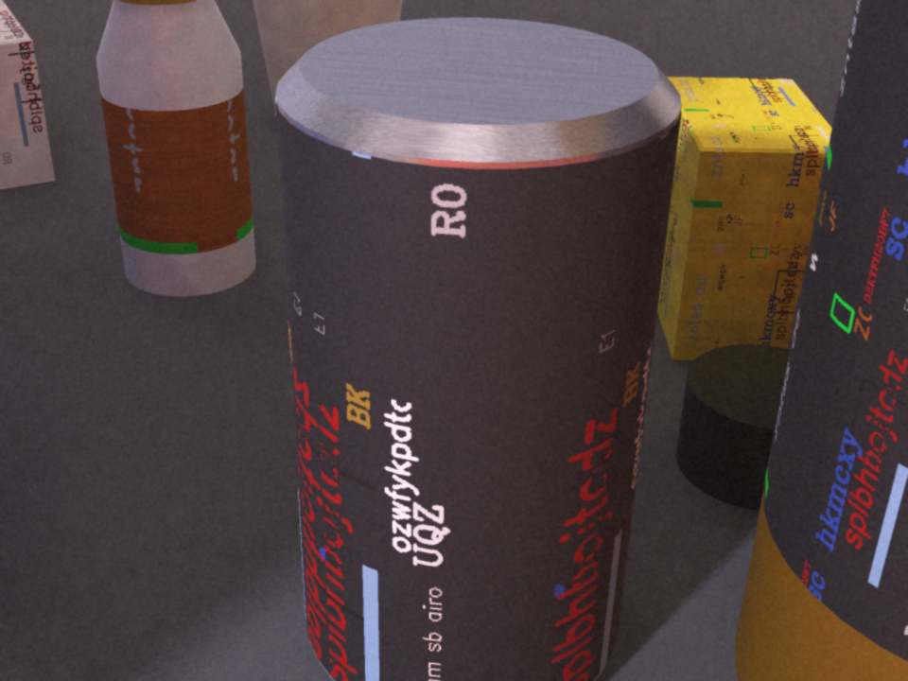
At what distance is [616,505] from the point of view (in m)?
0.210

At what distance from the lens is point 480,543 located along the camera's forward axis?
0.197 meters

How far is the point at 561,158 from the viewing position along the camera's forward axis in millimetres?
165

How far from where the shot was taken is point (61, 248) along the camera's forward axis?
0.406 meters

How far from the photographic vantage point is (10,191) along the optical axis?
0.448 meters

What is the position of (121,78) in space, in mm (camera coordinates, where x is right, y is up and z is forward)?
(-98, 77, 343)

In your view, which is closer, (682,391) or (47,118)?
(682,391)

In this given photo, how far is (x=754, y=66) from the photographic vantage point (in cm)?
60.9

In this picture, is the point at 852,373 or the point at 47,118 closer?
the point at 852,373

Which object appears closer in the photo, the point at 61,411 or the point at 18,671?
the point at 18,671

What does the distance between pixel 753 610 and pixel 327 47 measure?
0.437ft

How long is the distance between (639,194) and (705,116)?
0.558 ft

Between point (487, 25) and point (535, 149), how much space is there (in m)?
0.055

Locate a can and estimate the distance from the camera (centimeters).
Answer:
[470,340], 17.7 centimeters

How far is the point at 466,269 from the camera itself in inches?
6.74

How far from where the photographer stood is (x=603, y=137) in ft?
0.553

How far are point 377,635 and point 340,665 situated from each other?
1.7 cm

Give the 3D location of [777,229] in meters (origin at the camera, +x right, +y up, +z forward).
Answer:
(0.090, 0.031, 0.325)
